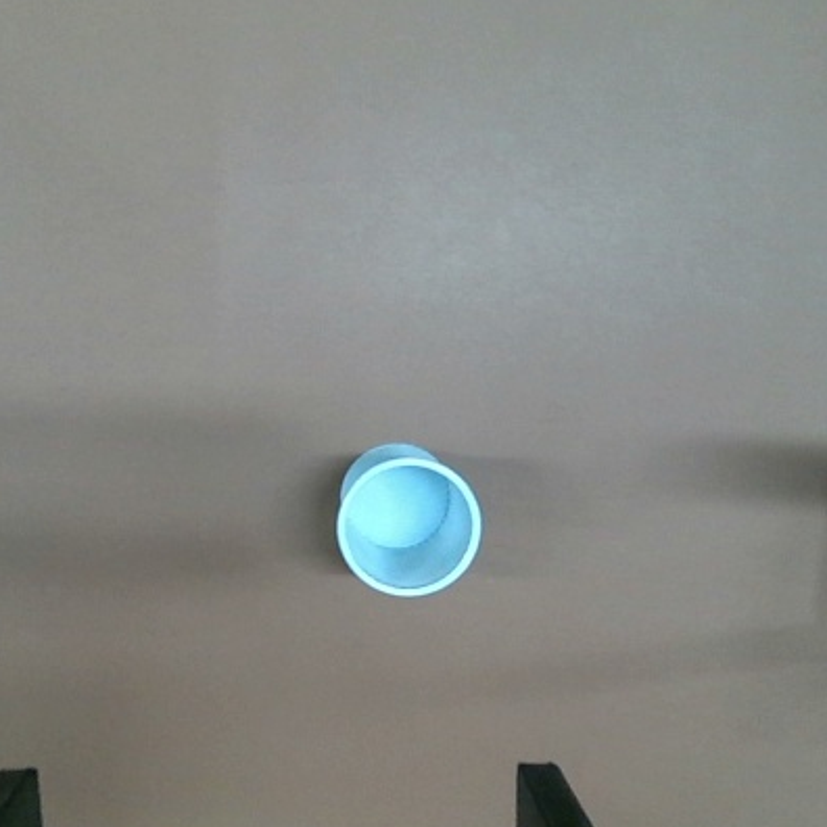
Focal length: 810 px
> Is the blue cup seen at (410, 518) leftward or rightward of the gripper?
With the gripper as reference, the blue cup seen at (410, 518) sits to the right.
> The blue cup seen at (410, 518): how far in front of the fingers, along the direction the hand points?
The forward distance from the fingertips along the gripper's axis to the blue cup seen at (410, 518) is 0.43 metres.
